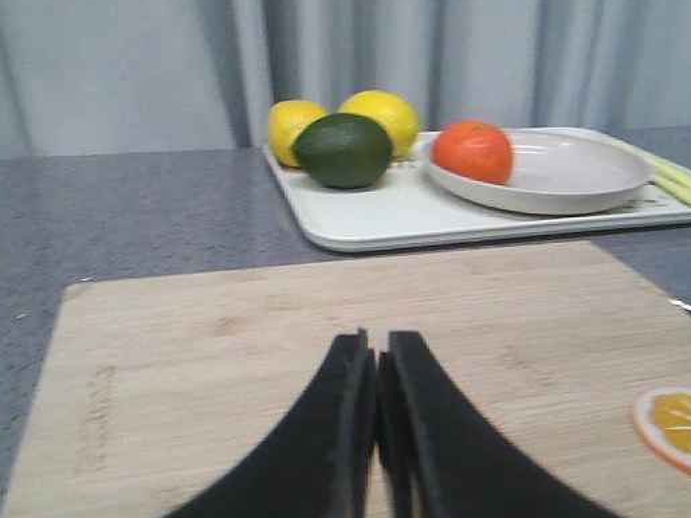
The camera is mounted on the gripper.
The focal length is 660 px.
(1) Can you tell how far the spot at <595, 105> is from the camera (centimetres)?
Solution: About 79.2 cm
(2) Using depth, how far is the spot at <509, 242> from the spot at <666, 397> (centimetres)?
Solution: About 21.1 cm
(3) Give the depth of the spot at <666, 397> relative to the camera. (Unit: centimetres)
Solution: About 28.1 cm
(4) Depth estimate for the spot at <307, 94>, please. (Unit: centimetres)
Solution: About 71.2 cm
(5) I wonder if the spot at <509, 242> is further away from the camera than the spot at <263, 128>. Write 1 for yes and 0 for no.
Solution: 0
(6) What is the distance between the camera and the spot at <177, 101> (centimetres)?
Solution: About 65.5 cm
